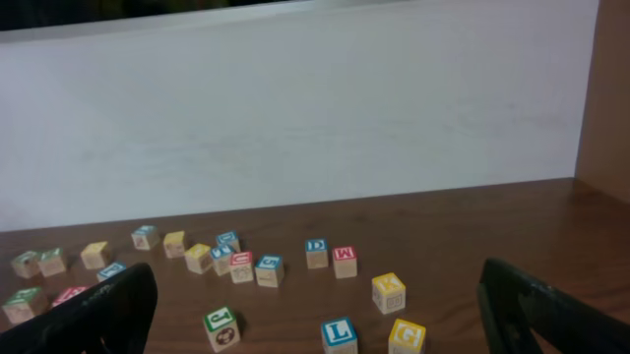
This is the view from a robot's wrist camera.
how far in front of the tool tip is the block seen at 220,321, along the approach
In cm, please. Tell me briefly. 18.0 cm in the pointing direction.
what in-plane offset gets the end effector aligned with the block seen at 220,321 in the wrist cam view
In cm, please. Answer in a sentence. You'd go 10.3 cm left and 22.1 cm down.
